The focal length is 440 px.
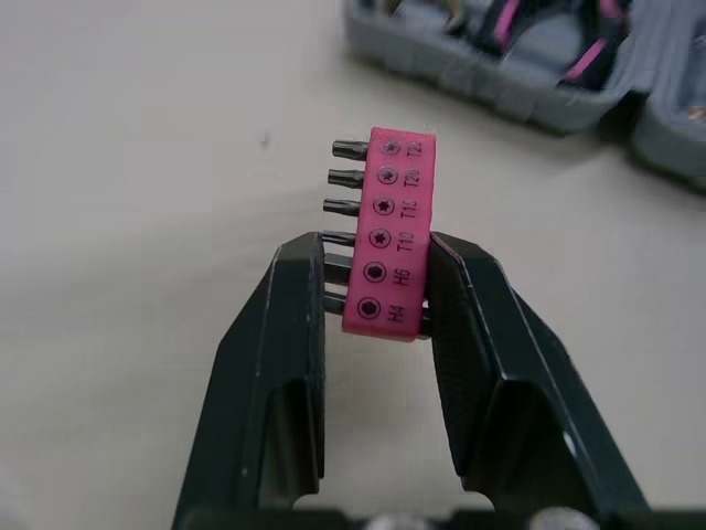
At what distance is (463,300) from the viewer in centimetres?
6.8

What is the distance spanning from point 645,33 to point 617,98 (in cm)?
4.2

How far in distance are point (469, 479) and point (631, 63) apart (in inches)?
6.87

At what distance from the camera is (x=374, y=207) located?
0.098m

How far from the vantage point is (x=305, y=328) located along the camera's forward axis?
6.4 centimetres

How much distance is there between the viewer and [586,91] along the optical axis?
162 mm

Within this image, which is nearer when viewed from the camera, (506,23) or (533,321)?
(533,321)

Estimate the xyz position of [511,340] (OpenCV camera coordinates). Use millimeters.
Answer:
(23, 11, 62)

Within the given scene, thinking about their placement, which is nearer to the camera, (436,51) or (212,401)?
(212,401)

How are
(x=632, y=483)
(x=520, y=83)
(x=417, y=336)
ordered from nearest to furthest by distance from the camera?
(x=632, y=483), (x=417, y=336), (x=520, y=83)

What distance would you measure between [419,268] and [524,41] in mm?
146

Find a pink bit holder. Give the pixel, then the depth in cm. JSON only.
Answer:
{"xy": [387, 228], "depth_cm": 9.6}

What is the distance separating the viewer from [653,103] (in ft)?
0.514

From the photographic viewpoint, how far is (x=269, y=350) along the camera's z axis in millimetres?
62

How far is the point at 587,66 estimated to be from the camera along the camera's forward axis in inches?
6.61

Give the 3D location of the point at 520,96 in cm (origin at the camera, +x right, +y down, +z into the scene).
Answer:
(6.5, -6.5, 16.7)

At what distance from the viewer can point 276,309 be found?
0.221ft
